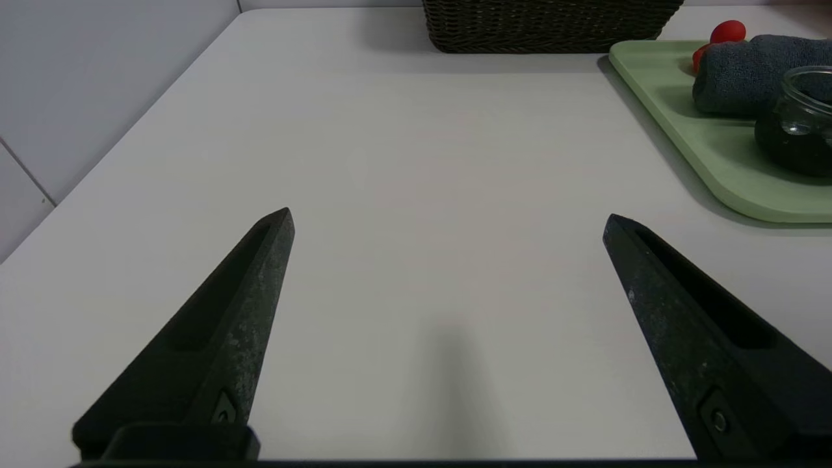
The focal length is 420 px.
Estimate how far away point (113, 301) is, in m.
0.217
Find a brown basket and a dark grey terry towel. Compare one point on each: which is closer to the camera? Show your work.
Brown basket: pixel (492, 26), depth ≈ 40.8 cm
Dark grey terry towel: pixel (743, 67), depth ≈ 31.1 cm
Comparison: 31.1 < 40.8
Answer: dark grey terry towel
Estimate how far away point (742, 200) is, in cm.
25.1
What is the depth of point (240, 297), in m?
0.083
